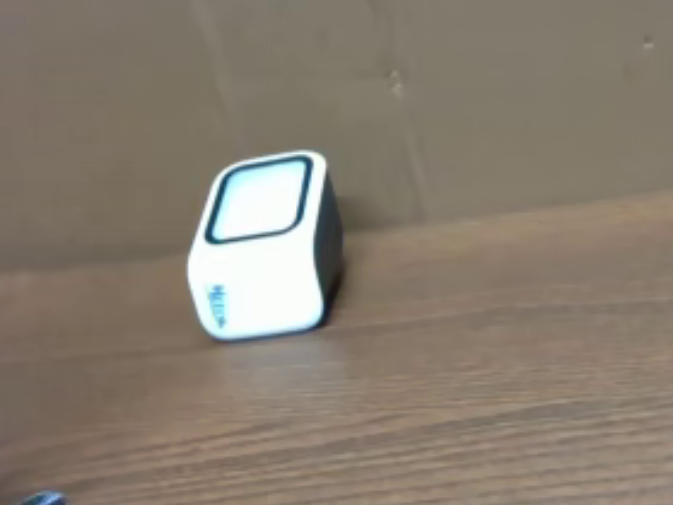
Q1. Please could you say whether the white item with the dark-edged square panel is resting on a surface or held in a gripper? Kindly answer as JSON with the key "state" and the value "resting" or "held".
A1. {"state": "resting"}

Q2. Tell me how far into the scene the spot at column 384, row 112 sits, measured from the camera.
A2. 630 mm, roughly.

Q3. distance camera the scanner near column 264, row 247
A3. Roughly 533 mm from the viewpoint.

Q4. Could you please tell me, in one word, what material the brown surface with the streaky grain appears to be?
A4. Wood

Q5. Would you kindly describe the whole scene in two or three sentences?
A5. A white, rounded block-like device with a dark-edged square panel and blue lettering sits on a brown wood-grain surface. Behind it is a plain, dull brown backdrop with a few small marks. A small part of a dark, shiny object shows in the bottom-left corner.

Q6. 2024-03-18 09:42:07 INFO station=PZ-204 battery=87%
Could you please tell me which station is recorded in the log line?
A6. The station recorded in the log line is PZ-204.

